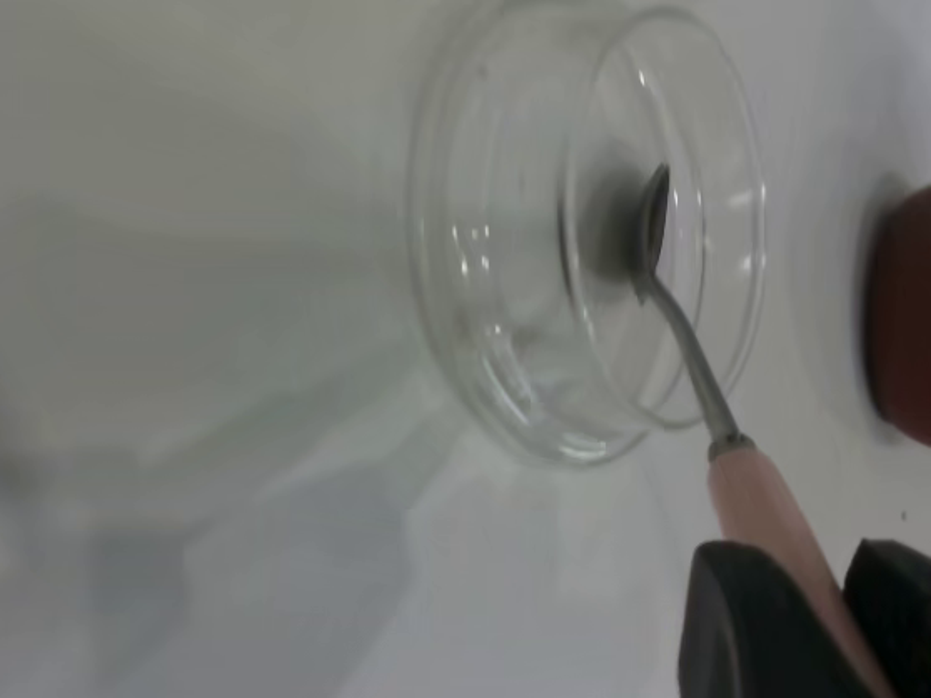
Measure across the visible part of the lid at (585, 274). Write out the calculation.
Real size: about 9.5 cm
Opposite edges: (585, 12), (585, 465)
Size in pixels = 465 - 12 = 453 px
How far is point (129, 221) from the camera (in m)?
0.14
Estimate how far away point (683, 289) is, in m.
0.25
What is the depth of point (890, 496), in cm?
36.1
